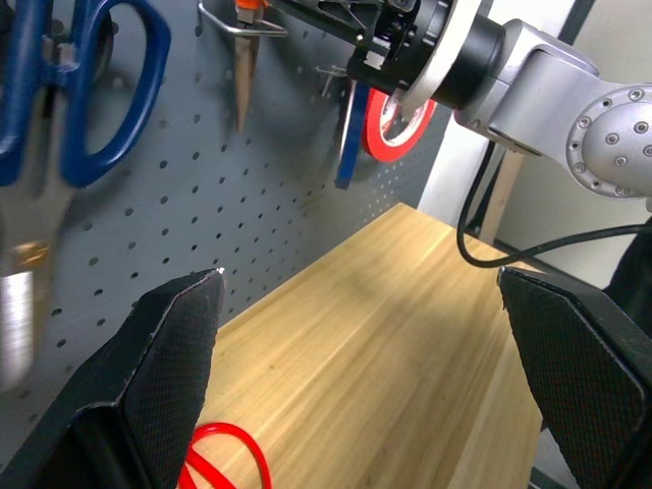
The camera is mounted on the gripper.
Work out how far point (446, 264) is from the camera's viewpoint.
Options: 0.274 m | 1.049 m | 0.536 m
0.536 m
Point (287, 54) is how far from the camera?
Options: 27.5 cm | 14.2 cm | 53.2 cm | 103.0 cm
27.5 cm
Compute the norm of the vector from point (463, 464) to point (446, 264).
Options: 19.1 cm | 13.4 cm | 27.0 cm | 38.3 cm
27.0 cm
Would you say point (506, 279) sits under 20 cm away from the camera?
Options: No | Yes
Yes
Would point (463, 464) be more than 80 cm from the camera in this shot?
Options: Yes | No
No
